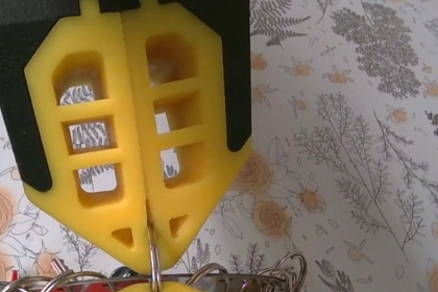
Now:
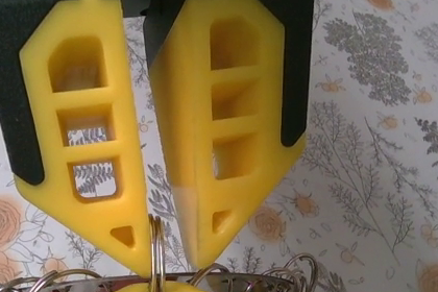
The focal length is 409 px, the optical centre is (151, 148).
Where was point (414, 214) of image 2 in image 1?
[424, 211]
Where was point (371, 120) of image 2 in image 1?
[380, 113]
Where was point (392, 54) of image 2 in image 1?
[402, 46]
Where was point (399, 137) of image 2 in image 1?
[409, 131]
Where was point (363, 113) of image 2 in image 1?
[371, 105]
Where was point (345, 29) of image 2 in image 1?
[353, 19]
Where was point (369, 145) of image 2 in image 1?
[378, 139]
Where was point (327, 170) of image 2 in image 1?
[335, 164]
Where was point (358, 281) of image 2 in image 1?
[366, 280]
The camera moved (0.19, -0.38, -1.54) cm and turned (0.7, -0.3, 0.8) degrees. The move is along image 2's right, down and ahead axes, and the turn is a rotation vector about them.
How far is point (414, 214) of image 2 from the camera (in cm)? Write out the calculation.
Match in image 1: (424, 211)
Lens distortion: too large to triangulate
Estimated depth ~ 33.2 cm
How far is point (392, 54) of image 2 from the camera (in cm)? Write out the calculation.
Match in image 1: (402, 46)
Lens distortion: small
Corrected for the turn = (402, 46) rotated by (-0.7, 0.3, -0.8) degrees = (403, 47)
Parallax in x = 403 - 392 = 11 px
Pixels from centre = 403 - 151 = 252 px
Depth = (focal length * move right - pixels from centre * move ahead) / parallax = (409 * 0.19 - 252 * (-1.54)) / 11 = (77.71 - (-388.08)) / 11 = 465.79 / 11 = 42.3 cm
